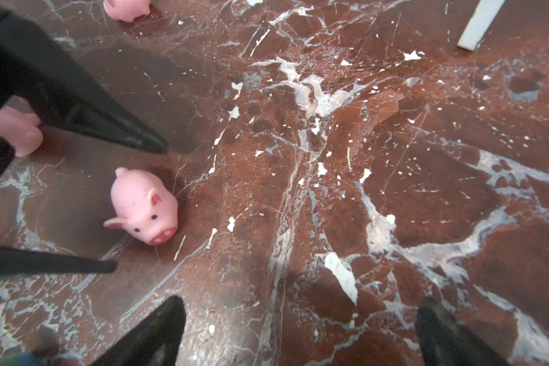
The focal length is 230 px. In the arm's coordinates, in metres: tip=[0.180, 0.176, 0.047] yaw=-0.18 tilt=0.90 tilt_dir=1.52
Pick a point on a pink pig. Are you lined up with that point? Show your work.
Pink pig: at (144, 204)
Spot straight below the gripper: (306, 300)
Offset right in the image ≈ -0.090 m
Offset up in the image ≈ 0.049 m
Image right, in the arm's axes = (cos(yaw), sin(yaw)) = (cos(-0.18), sin(-0.18)) = (0.984, -0.179)
Image up, in the arm's axes = (-sin(yaw), cos(yaw)) = (0.179, 0.984)
Move = offset right · image right + offset up · image up = -0.090 · (0.984, -0.179) + 0.049 · (0.179, 0.984) = (-0.080, 0.064) m
Target = tip + move = (0.180, 0.176) + (-0.080, 0.064) = (0.100, 0.240) m
Distance to move = √((-0.080)² + 0.064²) = 0.102 m
Lined up (within 0.02 m)? 0.102 ≥ 0.02, so no
